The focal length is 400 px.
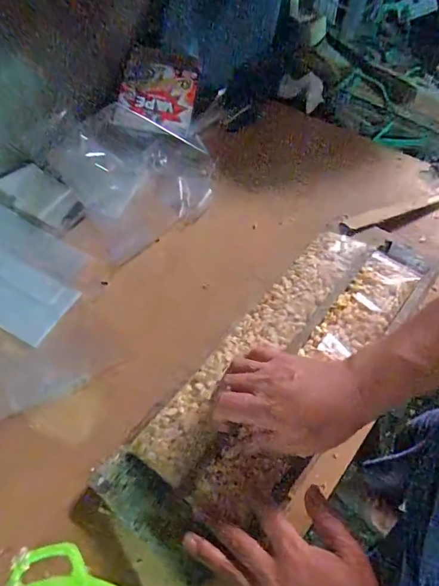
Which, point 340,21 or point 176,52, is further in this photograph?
point 340,21

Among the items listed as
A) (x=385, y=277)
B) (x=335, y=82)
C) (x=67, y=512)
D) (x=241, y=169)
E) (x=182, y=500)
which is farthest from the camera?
(x=335, y=82)

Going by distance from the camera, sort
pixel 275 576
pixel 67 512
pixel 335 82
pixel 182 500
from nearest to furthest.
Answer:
pixel 275 576 < pixel 182 500 < pixel 67 512 < pixel 335 82

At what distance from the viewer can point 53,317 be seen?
56.6 cm

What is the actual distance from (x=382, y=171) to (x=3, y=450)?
0.690 metres

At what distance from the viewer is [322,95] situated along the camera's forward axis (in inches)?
31.12

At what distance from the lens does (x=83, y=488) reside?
454 millimetres

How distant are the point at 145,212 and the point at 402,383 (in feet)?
1.566

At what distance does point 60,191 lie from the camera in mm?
692

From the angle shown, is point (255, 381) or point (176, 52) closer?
point (255, 381)

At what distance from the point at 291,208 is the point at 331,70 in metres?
0.330

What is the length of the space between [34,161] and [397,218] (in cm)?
61.2

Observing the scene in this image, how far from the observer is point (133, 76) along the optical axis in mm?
714

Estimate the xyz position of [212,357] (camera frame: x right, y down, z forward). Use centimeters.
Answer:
(-0.8, 7.4, 46.7)

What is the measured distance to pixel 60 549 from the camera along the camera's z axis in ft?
1.143

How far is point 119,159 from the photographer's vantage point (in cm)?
70.6

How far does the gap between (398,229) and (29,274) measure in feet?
1.861

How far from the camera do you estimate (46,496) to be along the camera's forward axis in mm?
453

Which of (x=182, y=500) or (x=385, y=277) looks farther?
(x=385, y=277)

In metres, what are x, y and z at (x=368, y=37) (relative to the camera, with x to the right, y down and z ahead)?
(0.302, -0.518, 0.818)

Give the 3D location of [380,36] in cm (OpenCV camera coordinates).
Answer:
(33.8, -53.7, 84.5)

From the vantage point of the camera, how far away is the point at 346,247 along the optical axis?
1.746ft

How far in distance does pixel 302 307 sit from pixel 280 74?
53.8 cm
